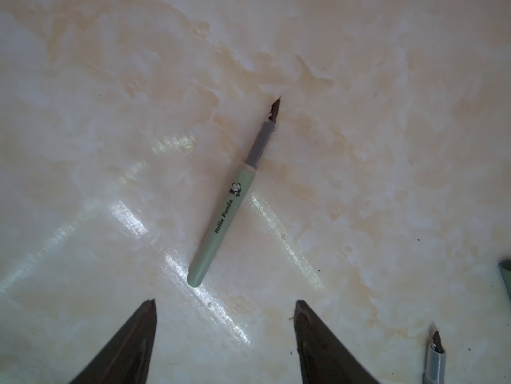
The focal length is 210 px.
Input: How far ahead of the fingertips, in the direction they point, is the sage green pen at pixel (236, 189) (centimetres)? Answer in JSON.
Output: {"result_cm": 5.8}
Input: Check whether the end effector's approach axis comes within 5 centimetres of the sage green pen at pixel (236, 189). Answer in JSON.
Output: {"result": true}
